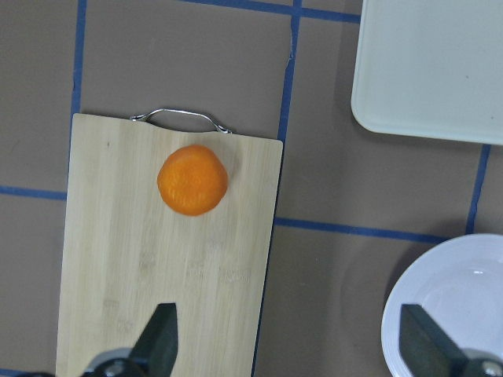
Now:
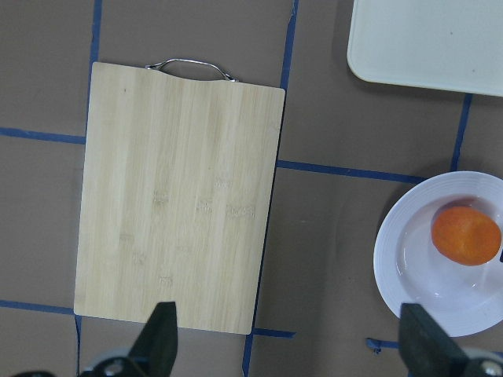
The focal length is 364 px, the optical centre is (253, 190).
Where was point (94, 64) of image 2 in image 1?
[75, 115]
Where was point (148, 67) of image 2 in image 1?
[133, 118]
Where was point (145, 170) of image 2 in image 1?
[130, 230]
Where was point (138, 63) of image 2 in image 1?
[123, 113]
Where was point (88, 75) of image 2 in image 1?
[69, 127]
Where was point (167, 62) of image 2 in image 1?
[154, 112]
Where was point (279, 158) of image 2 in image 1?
[277, 215]
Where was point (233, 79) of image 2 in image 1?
[225, 131]
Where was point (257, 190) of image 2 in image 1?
[253, 251]
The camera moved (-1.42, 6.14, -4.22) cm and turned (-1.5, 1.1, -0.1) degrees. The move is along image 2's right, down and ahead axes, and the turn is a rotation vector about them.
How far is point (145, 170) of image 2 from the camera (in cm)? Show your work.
In image 1: (130, 230)
Lens distortion: small
With the camera's turn undone = (130, 230) rotated by (1.5, -1.1, 0.1) degrees = (122, 220)
Shift in y = 220 - 170 = 50 px
Pixels from centre = 220 - 190 = 30 px
Depth = (focal length * move down - pixels from centre * move ahead) / shift = (364 * 6.14 - 30 * (-4.22)) / 50 = (2234.96 - (-126.6)) / 50 = 2361.56 / 50 = 47.2 cm
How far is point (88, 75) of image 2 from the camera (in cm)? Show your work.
In image 1: (69, 127)
Lens distortion: small
With the camera's turn undone = (69, 127) rotated by (1.5, -1.1, 0.1) degrees = (59, 116)
Shift in y = 116 - 75 = 41 px
Pixels from centre = 116 - 190 = -74 px
Depth = (focal length * move down - pixels from centre * move ahead) / shift = (364 * 6.14 - (-74) * (-4.22)) / 41 = (2234.96 - 312.28) / 41 = 1922.68 / 41 = 46.9 cm
